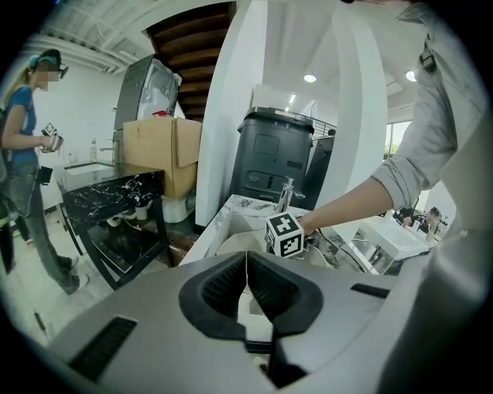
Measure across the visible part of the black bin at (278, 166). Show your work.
True span ≈ 53.5 cm
Edge pixels: (237, 148), (308, 161)
Apparent span = √((308 - 237)² + (161 - 148)²) = 72 px
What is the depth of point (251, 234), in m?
0.446
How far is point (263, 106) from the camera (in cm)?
161.2
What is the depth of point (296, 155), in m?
0.777
